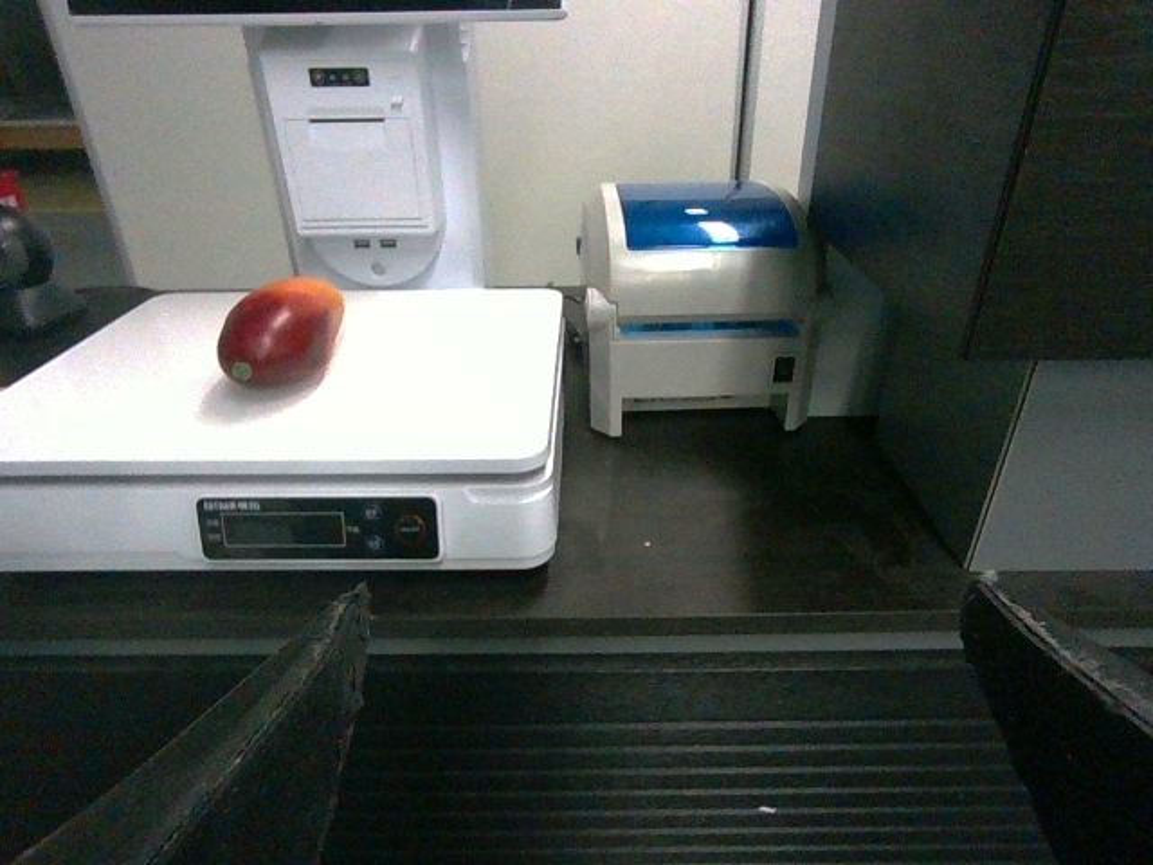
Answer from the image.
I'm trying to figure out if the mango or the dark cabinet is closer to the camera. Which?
The dark cabinet
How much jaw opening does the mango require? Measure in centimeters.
6.8 cm
